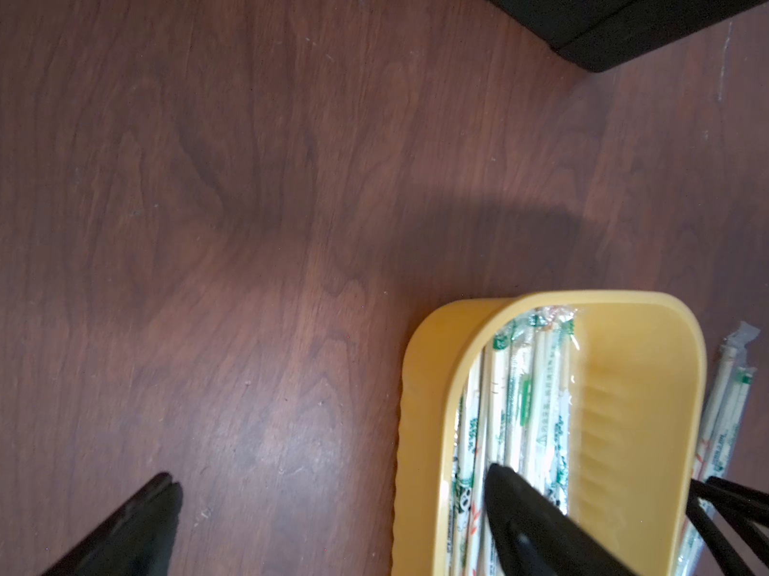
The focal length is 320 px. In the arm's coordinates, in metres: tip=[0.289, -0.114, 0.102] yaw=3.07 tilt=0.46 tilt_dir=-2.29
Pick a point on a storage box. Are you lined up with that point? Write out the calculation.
Storage box: at (622, 378)
Spot straight below the gripper: (292, 371)
Error right in the image: about 0.207 m
Error up in the image: about -0.014 m
Image right, in the arm's axes = (cos(yaw), sin(yaw)) = (cos(3.07), sin(3.07)) = (-0.997, 0.072)
Image up, in the arm's axes = (-sin(yaw), cos(yaw)) = (-0.072, -0.997)
Move = error right * image right + error up * image up = 0.207 * (-0.997, 0.072) + (-0.014) * (-0.072, -0.997) = (-0.205, 0.029) m
Target = tip + move = (0.289, -0.114) + (-0.205, 0.029) = (0.084, -0.085) m
Distance to move = sqrt((-0.205)^2 + 0.029^2) = 0.207 m
Lined up (within 0.02 m)? 0.207 >= 0.02, so no
